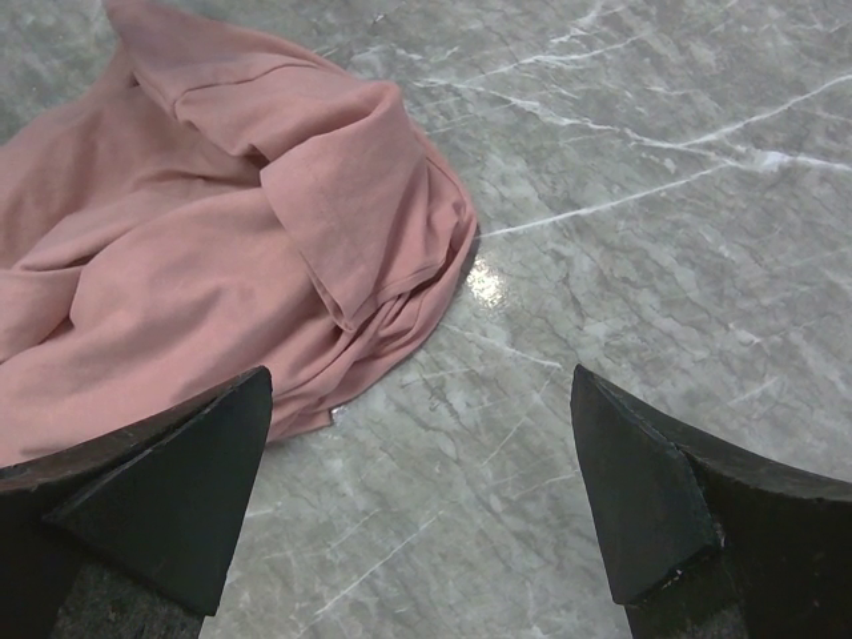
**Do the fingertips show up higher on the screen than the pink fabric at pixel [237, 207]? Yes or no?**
No

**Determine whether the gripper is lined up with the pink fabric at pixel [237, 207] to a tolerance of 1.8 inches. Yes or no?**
No

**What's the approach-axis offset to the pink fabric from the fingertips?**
4.9 inches

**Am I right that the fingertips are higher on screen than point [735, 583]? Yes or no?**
Yes

